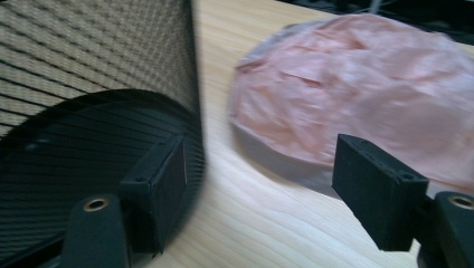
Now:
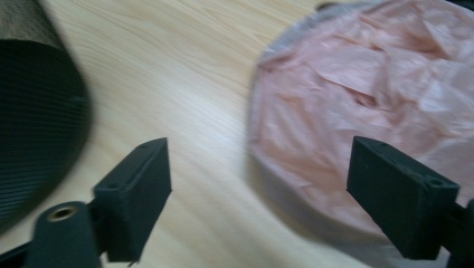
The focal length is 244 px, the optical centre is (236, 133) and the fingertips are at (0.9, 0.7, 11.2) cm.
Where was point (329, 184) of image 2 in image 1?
[287, 140]
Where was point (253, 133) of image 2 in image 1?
[232, 110]
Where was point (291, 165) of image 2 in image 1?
[260, 131]
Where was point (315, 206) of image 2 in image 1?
[277, 150]
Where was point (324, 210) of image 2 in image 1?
[283, 152]
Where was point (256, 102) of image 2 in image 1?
[234, 91]
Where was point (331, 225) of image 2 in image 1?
[289, 164]
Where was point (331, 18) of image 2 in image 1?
[292, 34]
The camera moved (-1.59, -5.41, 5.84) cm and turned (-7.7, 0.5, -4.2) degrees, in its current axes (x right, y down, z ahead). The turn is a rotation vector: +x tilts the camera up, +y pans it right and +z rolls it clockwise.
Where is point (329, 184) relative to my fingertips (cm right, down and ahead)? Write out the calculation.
Same point in image 1: (287, 140)
Lens distortion: small
Without the rotation = (287, 140) rotated by (7.7, -0.5, 4.2) degrees = (286, 111)
Disparity in y = 111 - 184 = -73 px
Pixels from centre = 111 - 133 = -22 px
Depth = (focal length · move down - pixels from centre · move ahead) / disparity = (244 · (-5.41) - (-22) · 5.84) / (-73) = (-1320.04 - (-128.48)) / (-73) = -1191.56 / (-73) = 16.3 cm
Right of the camera = (x - centre x) · depth / focal length = (329 - 236) · 16.3 / 244 = 6.2 cm
Down from the camera = (y - centre y) · depth / focal length = (184 - 133) · 16.3 / 244 = 3.4 cm
From the fingertips = (right, down, depth) - fingertips = (6.2, 3.4, 16.3) - (0.9, 0.7, 11.2) = (5.3, 2.7, 5.1) cm
If I closed now, would that point be between the fingertips? no
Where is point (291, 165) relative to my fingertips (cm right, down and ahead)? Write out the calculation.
Same point in image 1: (260, 131)
Lens distortion: small
Without the rotation = (260, 131) rotated by (7.7, -0.5, 4.2) degrees = (259, 100)
Disparity in y = 100 - 165 = -65 px
Pixels from centre = 100 - 133 = -33 px
Depth = (focal length · move down - pixels from centre · move ahead) / disparity = (244 · (-5.41) - (-33) · 5.84) / (-65) = (-1320.04 - (-192.72)) / (-65) = -1127.32 / (-65) = 17.3 cm
Right of the camera = (x - centre x) · depth / focal length = (291 - 236) · 17.3 / 244 = 3.9 cm
Down from the camera = (y - centre y) · depth / focal length = (165 - 133) · 17.3 / 244 = 2.3 cm
From the fingertips = (right, down, depth) - fingertips = (3.9, 2.3, 17.3) - (0.9, 0.7, 11.2) = (3.0, 1.6, 6.1) cm
If I closed now, would that point be between the fingertips? no
